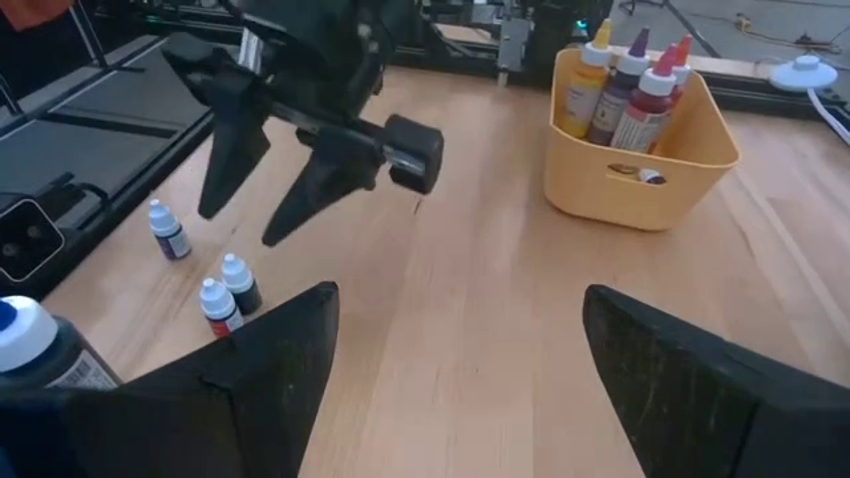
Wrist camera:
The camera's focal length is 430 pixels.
is the round blue-capped food coloring bottle at column 166, row 227 closer to the camera than the white cap at column 28, row 324 or farther? one word please
farther

Assess: does a 71 cm forward motion of the gripper take the fingertips past the red-capped bottle at column 651, row 104?
yes

If the red-capped bottle at column 651, row 104 stays put, which way does the white cap at column 28, row 324 go to reach it, right or left?
right

From the camera's view, does the gripper sit left or right of the round blue-capped food coloring bottle at column 166, row 227?
right

If someone slid the red-capped bottle at column 651, row 104 over to the round blue-capped food coloring bottle at column 166, row 227, would it travel up or down in the frame?
down

